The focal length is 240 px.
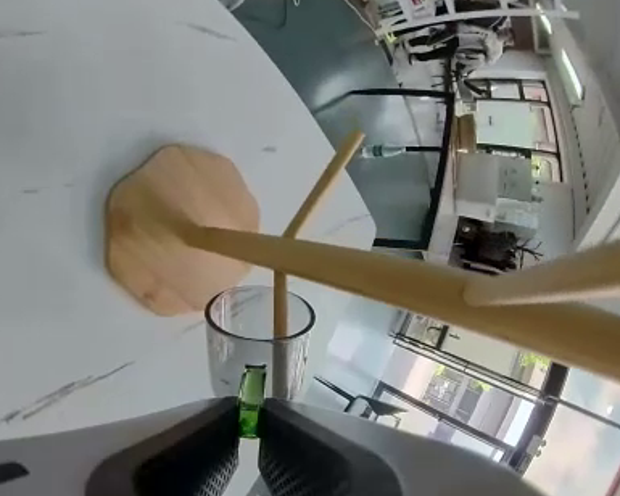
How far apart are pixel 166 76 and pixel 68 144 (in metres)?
0.106

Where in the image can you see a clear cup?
[239,337]

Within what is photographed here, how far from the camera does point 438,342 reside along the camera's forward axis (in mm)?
3537

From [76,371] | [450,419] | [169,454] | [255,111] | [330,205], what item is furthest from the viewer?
[450,419]

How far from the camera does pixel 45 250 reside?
0.118 metres

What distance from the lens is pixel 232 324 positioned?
13.0 cm

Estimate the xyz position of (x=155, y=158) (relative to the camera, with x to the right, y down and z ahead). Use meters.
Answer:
(-0.123, -0.079, 0.173)

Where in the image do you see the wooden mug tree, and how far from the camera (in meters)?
[387,282], 0.100 meters

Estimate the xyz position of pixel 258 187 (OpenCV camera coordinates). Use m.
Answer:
(-0.058, -0.071, 0.279)

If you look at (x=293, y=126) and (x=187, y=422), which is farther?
(x=293, y=126)

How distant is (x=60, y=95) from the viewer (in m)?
0.111

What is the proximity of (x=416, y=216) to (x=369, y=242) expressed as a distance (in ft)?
10.378

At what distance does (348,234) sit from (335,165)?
0.320m

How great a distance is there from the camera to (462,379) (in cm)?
323.3

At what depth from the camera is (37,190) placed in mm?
109

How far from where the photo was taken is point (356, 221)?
47.5 centimetres

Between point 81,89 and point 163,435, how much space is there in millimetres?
238

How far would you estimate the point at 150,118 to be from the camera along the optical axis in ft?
0.567

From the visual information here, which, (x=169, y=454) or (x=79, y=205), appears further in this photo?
(x=79, y=205)
